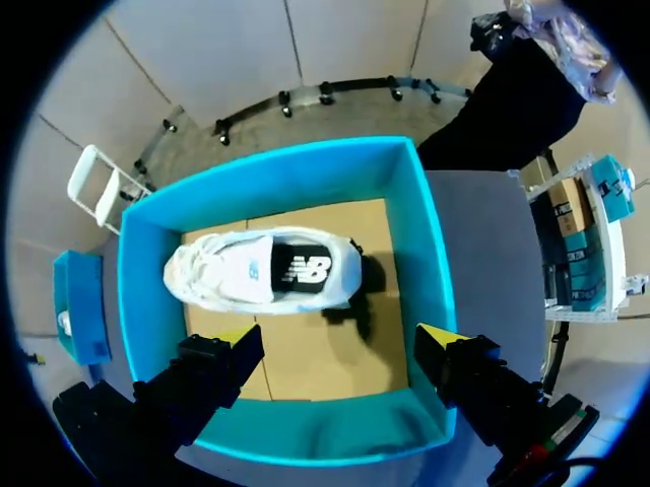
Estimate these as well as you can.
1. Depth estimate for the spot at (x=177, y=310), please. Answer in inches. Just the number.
10.6
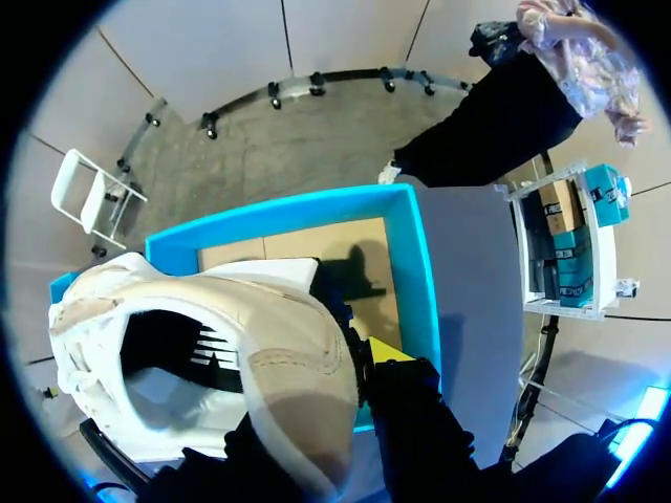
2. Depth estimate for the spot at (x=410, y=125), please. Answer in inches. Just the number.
50.0
